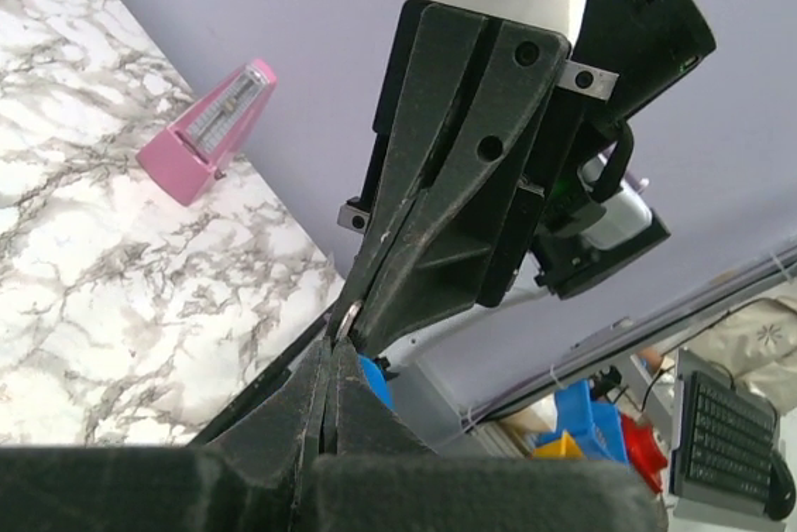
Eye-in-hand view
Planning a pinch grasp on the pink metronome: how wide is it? 7.8 cm.
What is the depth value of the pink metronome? 71.2 cm.
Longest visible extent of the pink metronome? 20.8 cm.
